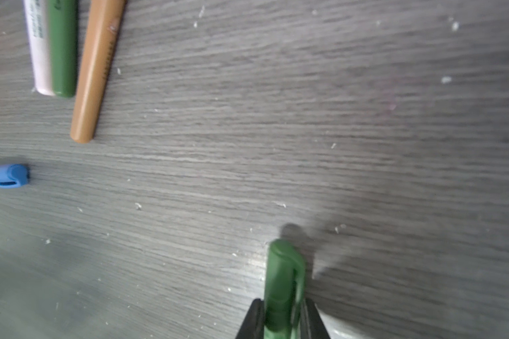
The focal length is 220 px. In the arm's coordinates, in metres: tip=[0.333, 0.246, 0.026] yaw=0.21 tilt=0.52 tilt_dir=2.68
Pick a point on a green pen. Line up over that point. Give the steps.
Green pen: at (59, 20)
Where the gripper would land: (281, 309)
Offset right in the picture ≈ -0.130 m
Offset up in the picture ≈ 0.128 m
Picture right, in the arm's axes = (cos(yaw), sin(yaw)) = (cos(0.21), sin(0.21)) = (0.978, 0.208)
Picture up, in the arm's axes = (-sin(yaw), cos(yaw)) = (-0.208, 0.978)
Move = offset right × picture right + offset up × picture up = -0.130 × (0.978, 0.208) + 0.128 × (-0.208, 0.978) = (-0.154, 0.098) m
Goal = tip + move = (0.333, 0.246) + (-0.154, 0.098) = (0.179, 0.344) m
Length of the move = √((-0.154)² + 0.098²) = 0.183 m
Already lined up (within 0.02 m)? 0.183 ≥ 0.02, so no
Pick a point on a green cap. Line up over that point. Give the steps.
Green cap: at (285, 261)
Where the gripper would land: (281, 309)
Offset right in the picture ≈ 0.002 m
Offset up in the picture ≈ 0.019 m
Picture right, in the arm's axes = (cos(yaw), sin(yaw)) = (cos(0.21), sin(0.21)) = (0.978, 0.208)
Picture up, in the arm's axes = (-sin(yaw), cos(yaw)) = (-0.208, 0.978)
Move = offset right × picture right + offset up × picture up = 0.002 × (0.978, 0.208) + 0.019 × (-0.208, 0.978) = (-0.002, 0.019) m
Goal = tip + move = (0.333, 0.246) + (-0.002, 0.019) = (0.331, 0.265) m
Length of the move = √((-0.002)² + 0.019²) = 0.019 m
Already lined up (within 0.02 m)? 0.019 < 0.02, so yes
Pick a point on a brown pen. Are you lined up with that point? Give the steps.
Brown pen: at (88, 98)
Where the gripper would land: (281, 309)
Offset right in the picture ≈ -0.115 m
Offset up in the picture ≈ 0.089 m
Picture right, in the arm's axes = (cos(yaw), sin(yaw)) = (cos(0.21), sin(0.21)) = (0.978, 0.208)
Picture up, in the arm's axes = (-sin(yaw), cos(yaw)) = (-0.208, 0.978)
Move = offset right × picture right + offset up × picture up = -0.115 × (0.978, 0.208) + 0.089 × (-0.208, 0.978) = (-0.131, 0.063) m
Goal = tip + move = (0.333, 0.246) + (-0.131, 0.063) = (0.202, 0.309) m
Length of the move = √((-0.131)² + 0.063²) = 0.145 m
Lined up (within 0.02 m)? 0.145 ≥ 0.02, so no
